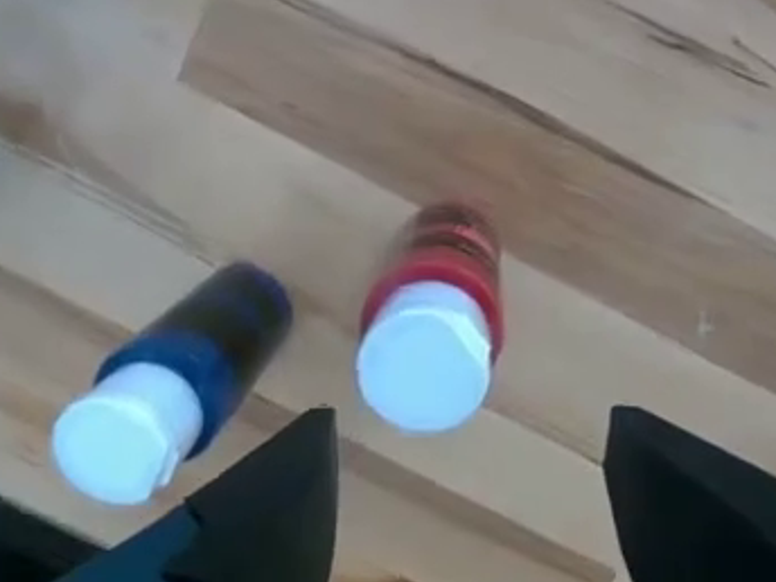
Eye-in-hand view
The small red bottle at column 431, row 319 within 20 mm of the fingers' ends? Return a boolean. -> False
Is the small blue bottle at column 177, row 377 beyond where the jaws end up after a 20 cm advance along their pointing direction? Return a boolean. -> False
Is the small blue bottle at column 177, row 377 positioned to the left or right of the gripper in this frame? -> Left.
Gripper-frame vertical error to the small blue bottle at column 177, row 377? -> Down: 21 mm.
